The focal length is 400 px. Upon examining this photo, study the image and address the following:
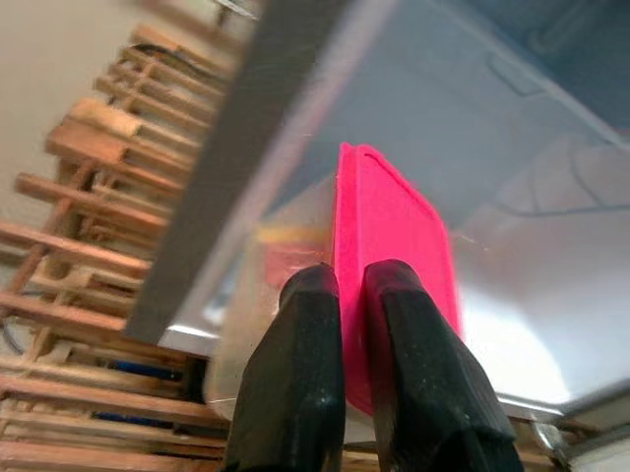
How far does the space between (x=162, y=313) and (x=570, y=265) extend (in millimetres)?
391

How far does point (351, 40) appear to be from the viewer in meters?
0.114

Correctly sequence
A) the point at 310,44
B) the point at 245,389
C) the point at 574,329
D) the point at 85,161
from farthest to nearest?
the point at 574,329
the point at 85,161
the point at 310,44
the point at 245,389

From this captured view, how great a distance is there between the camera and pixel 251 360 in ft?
0.227

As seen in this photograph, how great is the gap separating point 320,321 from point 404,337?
1.5 cm

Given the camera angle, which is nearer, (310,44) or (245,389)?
(245,389)

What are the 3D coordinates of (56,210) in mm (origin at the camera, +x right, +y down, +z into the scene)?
(-186, -19, 278)

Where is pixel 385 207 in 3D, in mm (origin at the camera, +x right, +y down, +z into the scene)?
(24, -11, 145)

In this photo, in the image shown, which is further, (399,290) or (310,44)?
(310,44)

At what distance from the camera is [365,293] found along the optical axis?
93 mm

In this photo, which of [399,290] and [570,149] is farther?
[570,149]

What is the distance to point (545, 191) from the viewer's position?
1.425 ft

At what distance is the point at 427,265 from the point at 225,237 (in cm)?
8.3

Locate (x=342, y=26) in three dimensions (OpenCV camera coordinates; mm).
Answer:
(6, -59, 110)

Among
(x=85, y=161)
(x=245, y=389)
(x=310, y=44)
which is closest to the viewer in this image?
(x=245, y=389)

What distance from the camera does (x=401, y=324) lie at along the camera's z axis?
0.227 feet

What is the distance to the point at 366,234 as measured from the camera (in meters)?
0.117

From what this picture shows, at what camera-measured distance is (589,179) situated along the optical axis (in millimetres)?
400

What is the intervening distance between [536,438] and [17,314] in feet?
1.457

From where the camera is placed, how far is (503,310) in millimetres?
417

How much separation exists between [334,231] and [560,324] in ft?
1.236

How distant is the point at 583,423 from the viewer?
0.368 meters

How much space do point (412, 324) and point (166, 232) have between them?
0.418 feet
